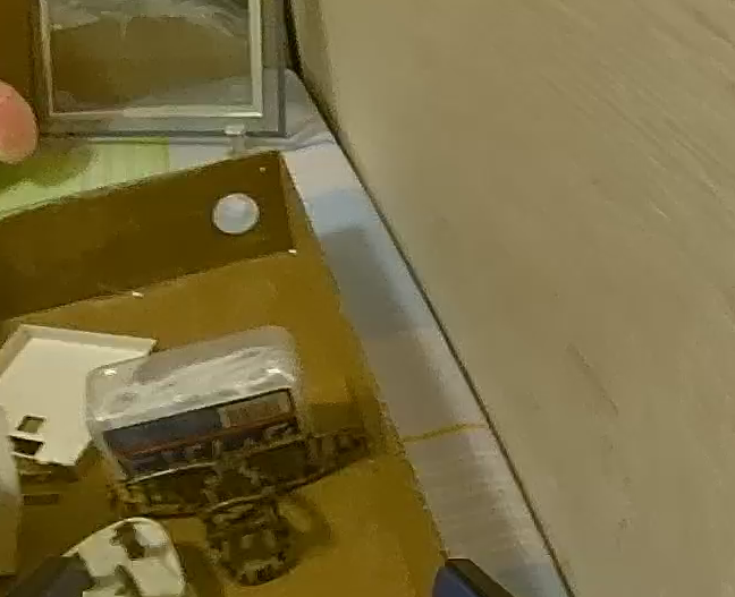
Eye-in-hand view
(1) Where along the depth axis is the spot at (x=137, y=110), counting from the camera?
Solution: about 615 mm
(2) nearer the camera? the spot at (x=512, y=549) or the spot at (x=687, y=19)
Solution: the spot at (x=687, y=19)
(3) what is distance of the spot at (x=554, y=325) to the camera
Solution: about 279 mm
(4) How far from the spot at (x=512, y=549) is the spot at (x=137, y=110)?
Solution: about 446 mm
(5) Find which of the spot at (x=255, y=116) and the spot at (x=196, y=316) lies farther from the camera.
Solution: the spot at (x=255, y=116)
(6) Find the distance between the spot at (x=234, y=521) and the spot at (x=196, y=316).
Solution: about 153 mm
